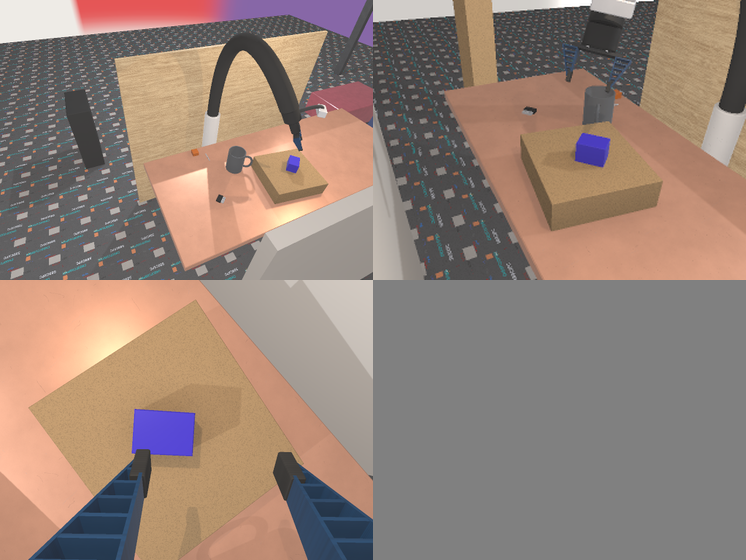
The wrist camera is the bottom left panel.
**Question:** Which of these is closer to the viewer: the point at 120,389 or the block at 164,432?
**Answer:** The block at 164,432 is in front.

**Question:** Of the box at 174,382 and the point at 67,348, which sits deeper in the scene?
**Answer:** The point at 67,348.

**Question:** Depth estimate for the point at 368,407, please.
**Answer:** The point at 368,407 sits about 588 millimetres away.

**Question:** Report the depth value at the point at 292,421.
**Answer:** The camera is 367 millimetres from the point at 292,421.

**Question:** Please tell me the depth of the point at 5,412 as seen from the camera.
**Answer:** Around 320 millimetres.

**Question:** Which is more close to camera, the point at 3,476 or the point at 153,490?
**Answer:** The point at 153,490, by the look of it.

